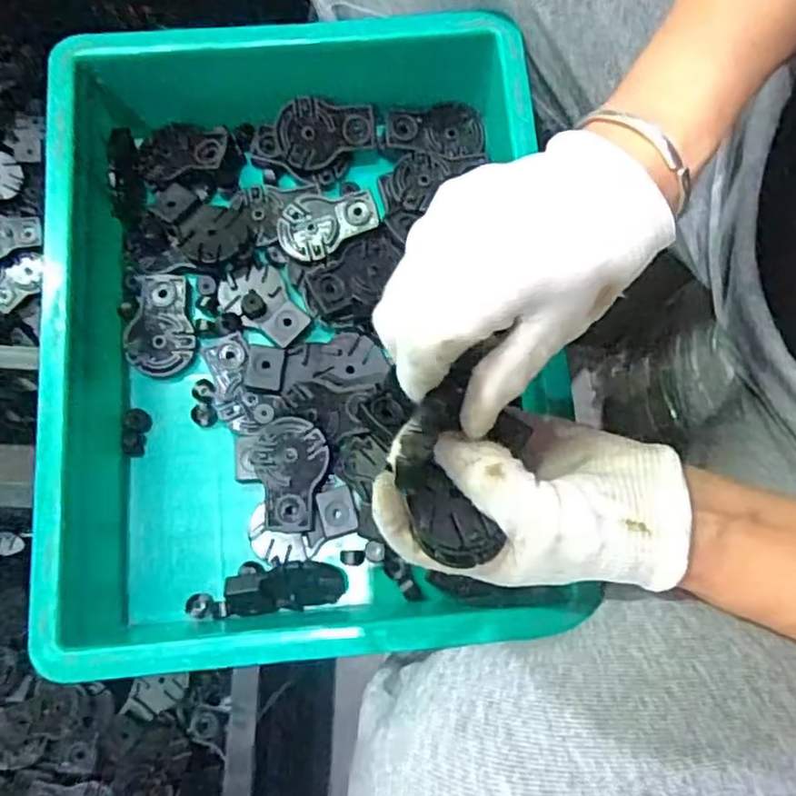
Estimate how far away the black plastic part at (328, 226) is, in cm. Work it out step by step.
Opposite edges: (277, 237), (378, 212)
Actual size: about 6.5 cm
Apparent size = sqrt((378 - 277)^2 + (237 - 212)^2) = 104 px
Focal length: about 690 px
Distance from the camera = focal length * actual size / apparent size = 690 * 6.5 / 104 = 43.1 cm
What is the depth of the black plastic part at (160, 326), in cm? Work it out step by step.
Opposite edges: (160, 274), (160, 378)
Actual size: about 6.4 cm
Apparent size = 378 - 274 = 104 px
Distance from the camera = focal length * actual size / apparent size = 690 * 6.4 / 104 = 42.5 cm
